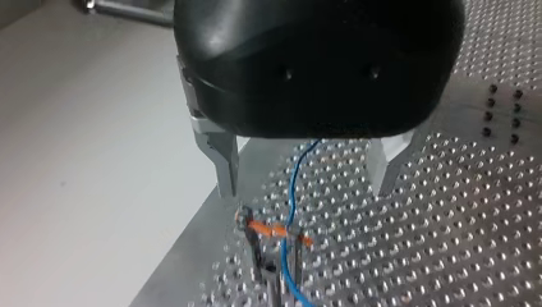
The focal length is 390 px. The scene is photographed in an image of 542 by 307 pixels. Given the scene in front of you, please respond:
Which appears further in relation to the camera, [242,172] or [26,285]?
[242,172]

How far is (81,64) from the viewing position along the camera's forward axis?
60.3 centimetres

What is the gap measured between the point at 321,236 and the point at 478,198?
16.6 cm

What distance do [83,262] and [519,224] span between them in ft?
1.363

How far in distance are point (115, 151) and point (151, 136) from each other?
1.79 inches

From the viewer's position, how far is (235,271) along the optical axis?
1.159ft

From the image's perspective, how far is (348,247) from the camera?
0.363 metres

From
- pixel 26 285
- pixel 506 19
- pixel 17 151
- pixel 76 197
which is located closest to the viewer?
pixel 26 285

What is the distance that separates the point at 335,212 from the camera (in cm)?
39.5

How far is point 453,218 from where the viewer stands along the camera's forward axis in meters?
0.380

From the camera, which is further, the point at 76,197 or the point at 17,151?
the point at 17,151

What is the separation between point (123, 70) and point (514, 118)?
535mm

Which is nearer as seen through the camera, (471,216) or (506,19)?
(471,216)

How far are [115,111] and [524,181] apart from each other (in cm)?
49.5

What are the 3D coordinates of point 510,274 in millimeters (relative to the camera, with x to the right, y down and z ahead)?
(205, 98, 338)

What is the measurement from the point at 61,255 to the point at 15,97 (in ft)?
0.986

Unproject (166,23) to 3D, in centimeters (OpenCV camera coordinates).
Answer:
(-20.8, -26.8, 75.6)

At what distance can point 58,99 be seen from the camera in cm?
54.6

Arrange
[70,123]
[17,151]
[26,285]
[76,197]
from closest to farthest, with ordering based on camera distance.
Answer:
[26,285]
[76,197]
[17,151]
[70,123]

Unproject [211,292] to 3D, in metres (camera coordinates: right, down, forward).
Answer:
(-0.055, 0.114, 0.340)

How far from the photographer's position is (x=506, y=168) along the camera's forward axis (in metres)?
0.421

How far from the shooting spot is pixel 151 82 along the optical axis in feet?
1.845

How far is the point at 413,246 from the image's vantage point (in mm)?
361
